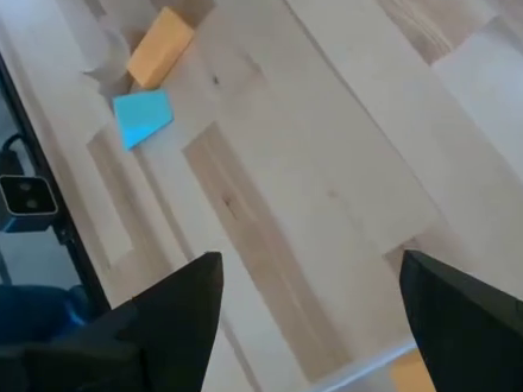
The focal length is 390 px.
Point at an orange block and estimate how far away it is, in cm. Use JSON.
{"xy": [165, 42], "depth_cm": 30.2}
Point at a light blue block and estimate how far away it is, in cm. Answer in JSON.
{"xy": [142, 107], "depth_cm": 31.0}
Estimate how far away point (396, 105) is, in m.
0.238
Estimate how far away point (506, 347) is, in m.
0.064
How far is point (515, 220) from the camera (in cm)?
21.0
